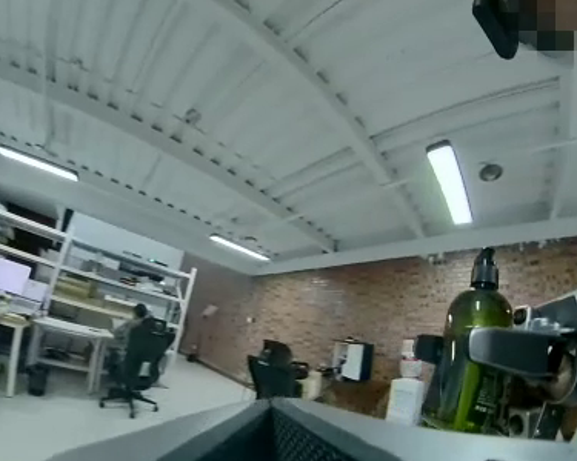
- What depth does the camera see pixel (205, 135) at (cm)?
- roughly 267.3 centimetres
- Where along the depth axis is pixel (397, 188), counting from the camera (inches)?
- roughly 113.2 inches
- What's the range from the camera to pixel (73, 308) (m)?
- roughly 2.730 metres
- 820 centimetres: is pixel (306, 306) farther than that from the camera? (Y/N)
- N
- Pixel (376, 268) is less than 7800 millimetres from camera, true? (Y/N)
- Y
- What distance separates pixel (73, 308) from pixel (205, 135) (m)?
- roughly 3.392 metres
